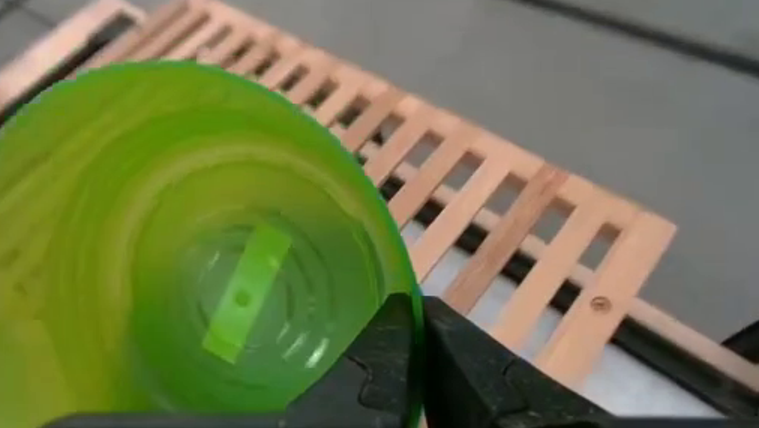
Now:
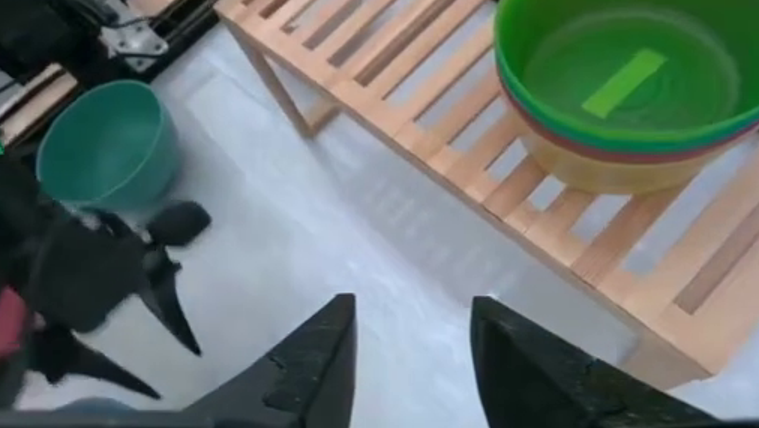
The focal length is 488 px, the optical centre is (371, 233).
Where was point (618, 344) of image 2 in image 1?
out of view
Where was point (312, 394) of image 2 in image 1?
on the gripper
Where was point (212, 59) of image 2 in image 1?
hidden
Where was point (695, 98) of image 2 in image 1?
hidden
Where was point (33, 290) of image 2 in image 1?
out of view
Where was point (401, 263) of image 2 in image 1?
out of view
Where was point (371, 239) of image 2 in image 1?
out of view
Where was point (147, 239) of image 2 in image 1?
out of view
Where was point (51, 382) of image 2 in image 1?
out of view
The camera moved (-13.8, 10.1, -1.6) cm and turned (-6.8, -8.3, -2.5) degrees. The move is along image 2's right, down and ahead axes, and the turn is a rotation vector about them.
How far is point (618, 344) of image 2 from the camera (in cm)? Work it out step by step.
In image 1: out of view, so can't triangulate
Depth by eye ≈ 38.1 cm
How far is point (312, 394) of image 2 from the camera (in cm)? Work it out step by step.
In image 1: it moves with the camera, so can't triangulate
Depth by eye ≈ 6.4 cm
